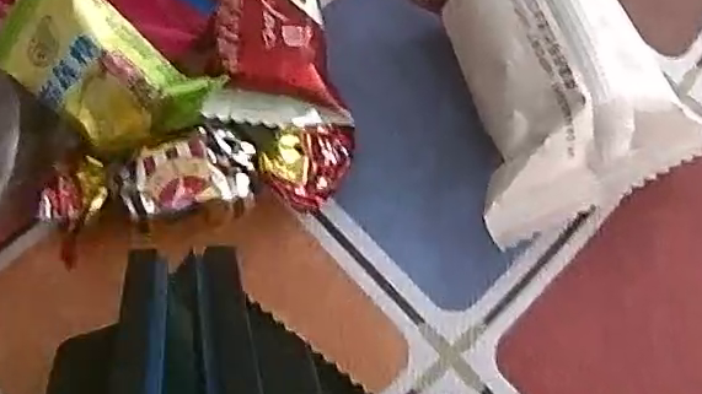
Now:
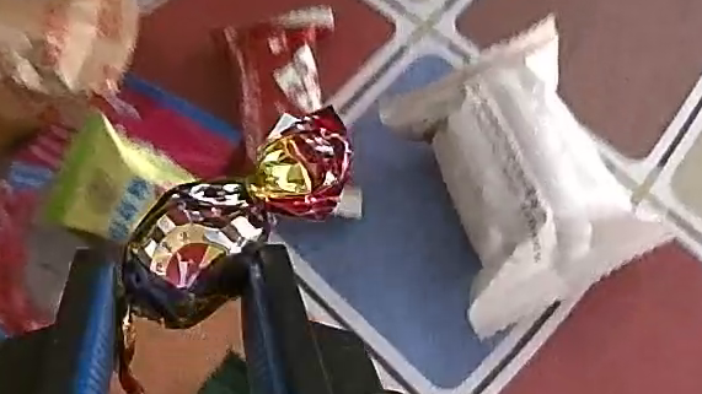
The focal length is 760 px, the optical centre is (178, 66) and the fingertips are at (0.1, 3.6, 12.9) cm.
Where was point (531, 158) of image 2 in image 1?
[567, 30]
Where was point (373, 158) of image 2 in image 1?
[367, 36]
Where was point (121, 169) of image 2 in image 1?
[66, 23]
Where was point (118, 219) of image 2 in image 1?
[54, 81]
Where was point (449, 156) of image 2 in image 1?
[464, 27]
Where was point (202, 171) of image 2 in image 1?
[167, 46]
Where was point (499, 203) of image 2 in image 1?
[527, 83]
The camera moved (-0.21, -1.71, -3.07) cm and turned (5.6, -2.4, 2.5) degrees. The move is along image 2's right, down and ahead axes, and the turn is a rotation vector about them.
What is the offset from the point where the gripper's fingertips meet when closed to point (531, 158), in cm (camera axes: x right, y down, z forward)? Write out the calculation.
In image 1: (567, 30)
Lens distortion: significant, but it mostly cancels in the depth
Corrected for the turn = (567, 30) rotated by (-5.6, 2.4, -2.5) degrees = (607, 86)
Disparity in x = 607 - 531 = 76 px
Pixels from centre = 607 - 178 = 429 px
Depth = (focal length * move right - pixels from centre * move ahead) / disparity = (760 * (-0.21) - 429 * (-3.07)) / 76 = (-159.6 - (-1317.03)) / 76 = 1157.43 / 76 = 15.2 cm
Right of the camera ~ 7.6 cm
Down from the camera ~ 2.0 cm
Offset = (right, down, depth) - fingertips = (7.6, 2.0, 15.2) - (0.1, 3.6, 12.9) = (7.5, -1.6, 2.3) cm
Between the fingers? no
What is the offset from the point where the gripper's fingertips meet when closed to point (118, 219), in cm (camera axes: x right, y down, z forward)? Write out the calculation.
In image 1: (54, 81)
Lens distortion: small
Corrected for the turn = (54, 81) rotated by (-5.6, 2.4, -2.5) degrees = (88, 160)
Disparity in y = 160 - 219 = -59 px
Pixels from centre = 160 - 66 = 94 px
Depth = (focal length * move down - pixels from centre * move ahead) / disparity = (760 * (-1.71) - 94 * (-3.07)) / (-59) = (-1299.6 - (-288.58)) / (-59) = -1011.02 / (-59) = 17.1 cm
Right of the camera = (x - centre x) * depth / focal length = (118 - 178) * 17.1 / 760 = -1.4 cm
Down from the camera = (y - centre y) * depth / focal length = (219 - 66) * 17.1 / 760 = 3.4 cm
Offset = (right, down, depth) - fingertips = (-1.4, 3.4, 17.1) - (0.1, 3.6, 12.9) = (-1.5, -0.2, 4.2) cm
Between the fingers? no
